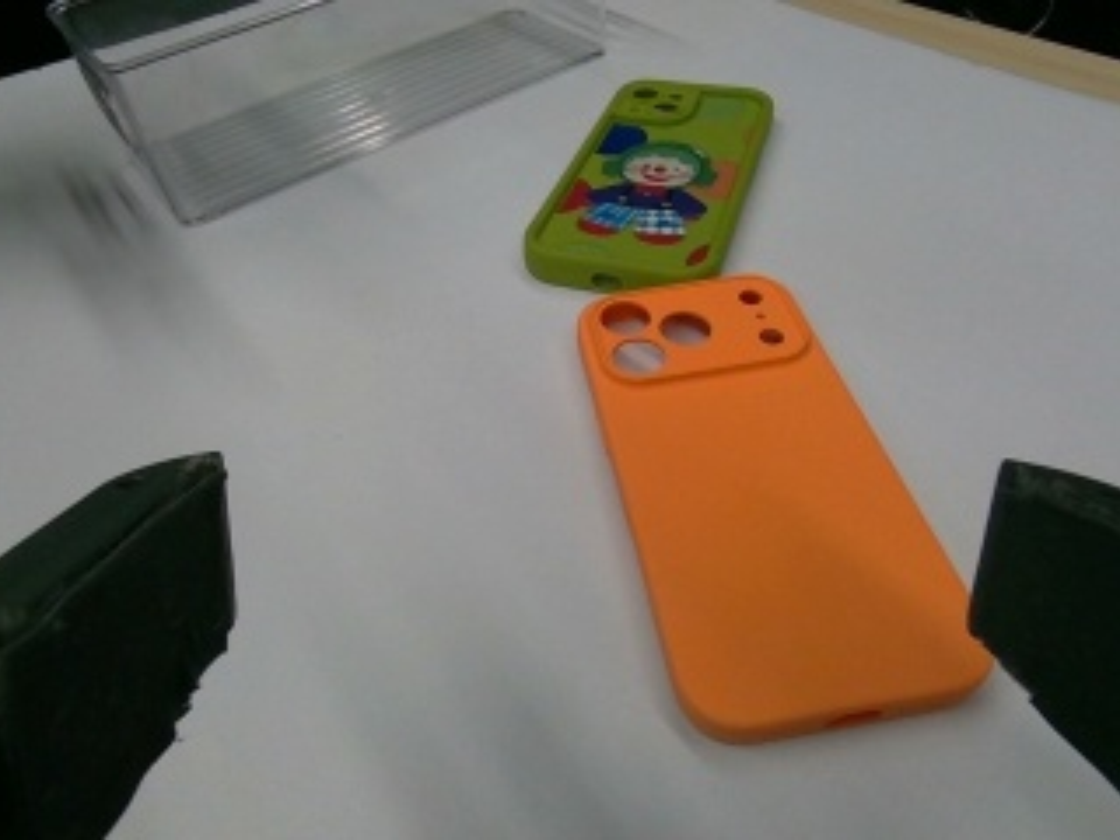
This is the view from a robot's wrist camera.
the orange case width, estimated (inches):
3.0
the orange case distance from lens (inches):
7.4
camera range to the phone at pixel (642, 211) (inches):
12.0
